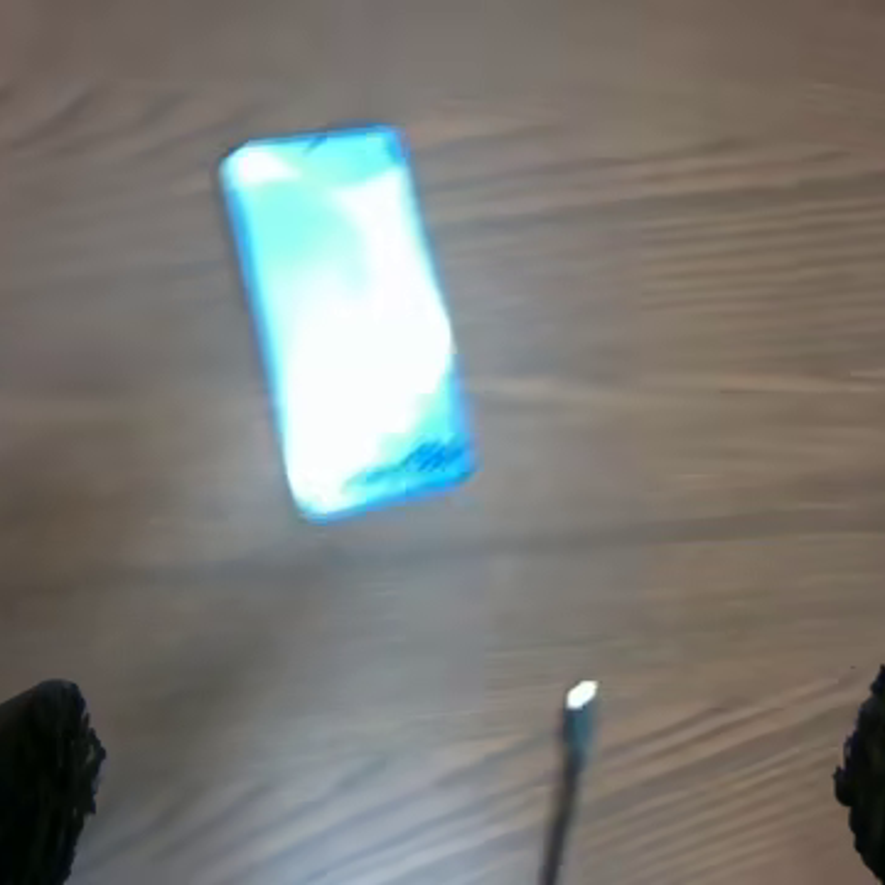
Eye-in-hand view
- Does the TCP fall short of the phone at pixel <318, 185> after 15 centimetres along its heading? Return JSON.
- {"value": true}
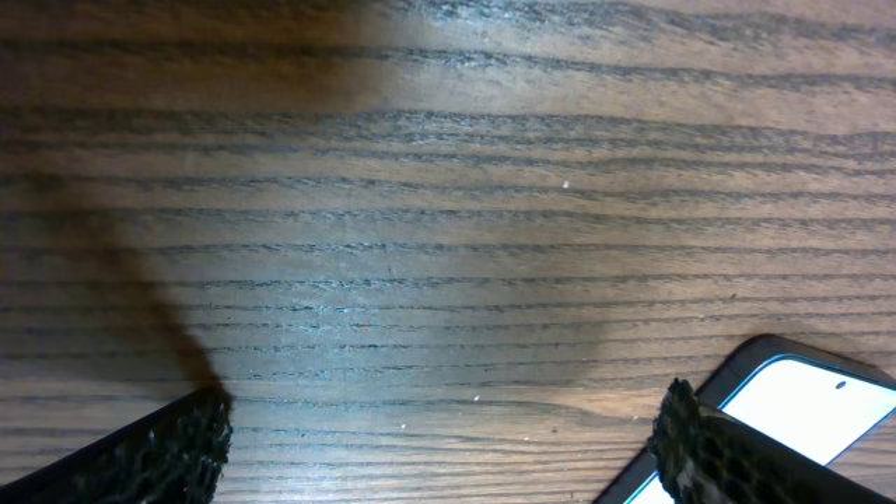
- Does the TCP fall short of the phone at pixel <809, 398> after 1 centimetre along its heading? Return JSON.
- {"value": true}
